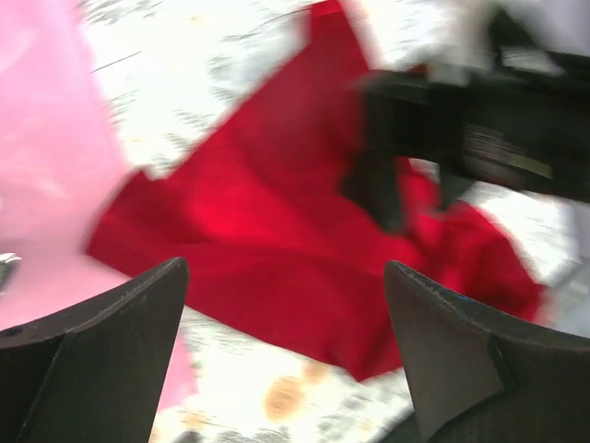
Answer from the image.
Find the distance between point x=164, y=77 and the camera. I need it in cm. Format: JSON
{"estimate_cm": 26.3}

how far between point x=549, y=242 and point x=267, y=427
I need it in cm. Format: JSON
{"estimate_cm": 46.2}

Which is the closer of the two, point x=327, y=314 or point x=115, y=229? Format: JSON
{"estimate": "point x=115, y=229"}

